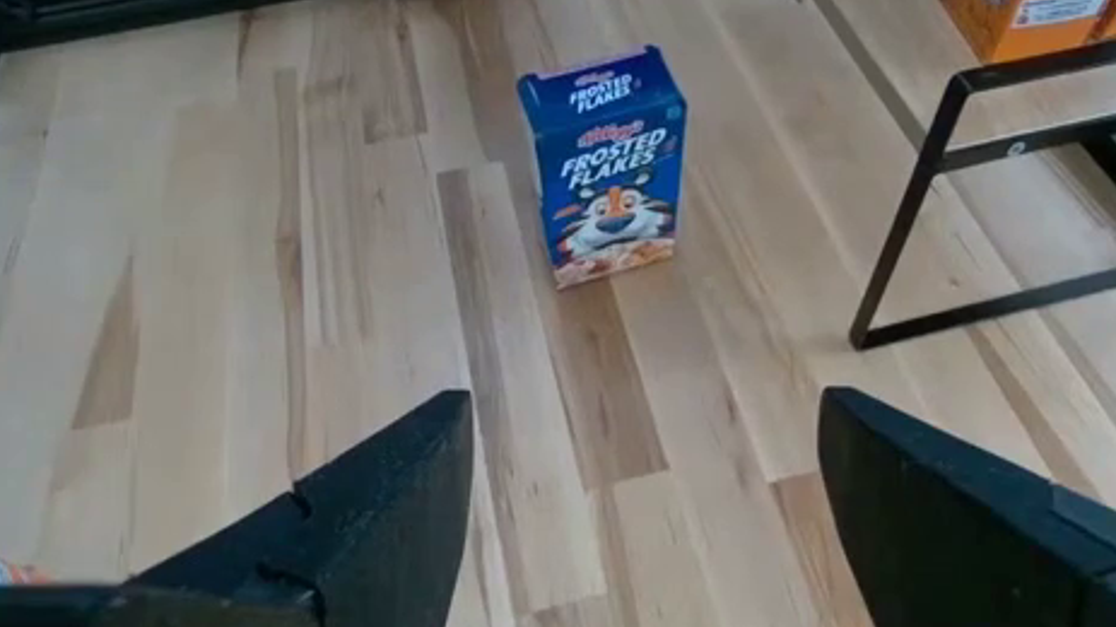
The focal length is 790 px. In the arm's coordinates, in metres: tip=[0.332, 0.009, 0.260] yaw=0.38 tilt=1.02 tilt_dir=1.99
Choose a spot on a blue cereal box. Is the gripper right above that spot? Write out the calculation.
Blue cereal box: at (601, 107)
Spot straight below the gripper: below the picture
Gap right in the picture ≈ -0.011 m
Gap up in the picture ≈ 0.232 m
Picture right, in the arm's axes = (cos(yaw), sin(yaw)) = (cos(0.38), sin(0.38)) = (0.929, 0.371)
Picture up, in the arm's axes = (-sin(yaw), cos(yaw)) = (-0.371, 0.929)
Move = gap right · picture right + gap up · picture up = -0.011 · (0.929, 0.371) + 0.232 · (-0.371, 0.929) = (-0.096, 0.211) m
Goal = tip + move = (0.332, 0.009) + (-0.096, 0.211) = (0.236, 0.220) m
Length of the move = √((-0.096)² + 0.211²) = 0.232 m
Lined up (within 0.02 m)? 0.232 ≥ 0.02, so no
